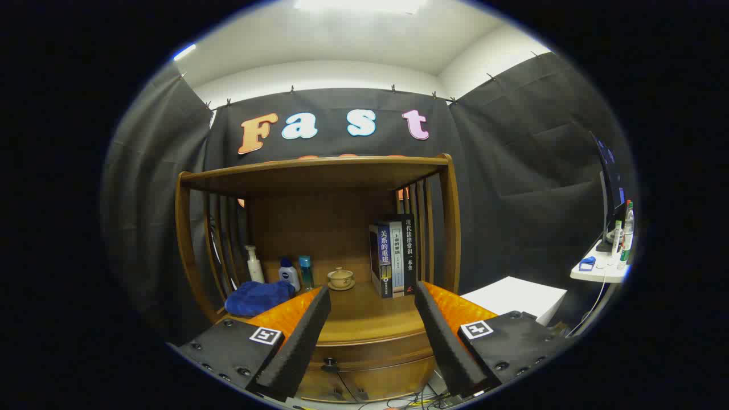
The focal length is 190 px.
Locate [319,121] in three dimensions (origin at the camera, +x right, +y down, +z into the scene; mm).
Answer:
(-346, -715, 1102)

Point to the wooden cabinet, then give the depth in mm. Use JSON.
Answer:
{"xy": [319, 228], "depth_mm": 641}

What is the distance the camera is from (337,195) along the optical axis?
660 mm

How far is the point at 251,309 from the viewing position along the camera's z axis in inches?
12.44

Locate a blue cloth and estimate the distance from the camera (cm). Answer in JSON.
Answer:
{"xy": [259, 297], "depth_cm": 37.8}

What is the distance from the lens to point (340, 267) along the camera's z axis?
601mm

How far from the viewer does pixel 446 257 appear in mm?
355

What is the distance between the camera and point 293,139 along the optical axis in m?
1.049

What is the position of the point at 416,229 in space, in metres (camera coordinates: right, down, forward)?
(0.129, 0.054, 0.513)

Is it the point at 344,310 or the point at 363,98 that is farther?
the point at 363,98

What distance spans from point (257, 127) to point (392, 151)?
38.27 inches

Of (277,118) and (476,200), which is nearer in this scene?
(277,118)

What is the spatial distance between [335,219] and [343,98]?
1.150m

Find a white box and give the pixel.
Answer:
(515, 299)

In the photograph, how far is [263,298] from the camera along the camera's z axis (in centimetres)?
37.8

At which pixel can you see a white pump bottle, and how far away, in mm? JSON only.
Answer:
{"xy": [254, 265], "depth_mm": 507}

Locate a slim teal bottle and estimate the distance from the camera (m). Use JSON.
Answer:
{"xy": [306, 271], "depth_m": 0.550}

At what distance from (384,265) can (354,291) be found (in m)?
0.175

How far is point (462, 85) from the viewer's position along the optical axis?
1.232 meters

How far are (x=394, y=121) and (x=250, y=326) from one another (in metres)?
1.473

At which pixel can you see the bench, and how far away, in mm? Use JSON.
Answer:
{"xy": [370, 319], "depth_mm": 386}

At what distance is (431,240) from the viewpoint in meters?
0.432

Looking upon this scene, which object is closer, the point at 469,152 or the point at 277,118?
the point at 277,118
